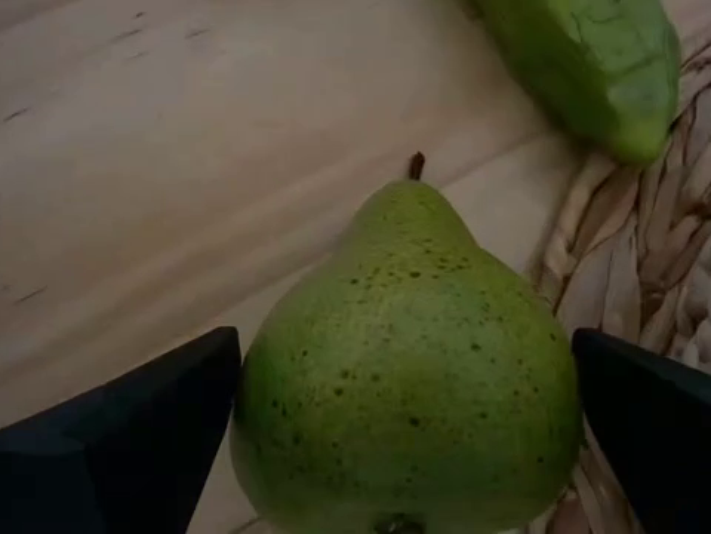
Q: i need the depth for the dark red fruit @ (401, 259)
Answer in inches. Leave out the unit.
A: No dark red fruit visible.
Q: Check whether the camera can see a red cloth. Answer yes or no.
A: No.
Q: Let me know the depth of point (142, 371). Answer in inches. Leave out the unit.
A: 3.2
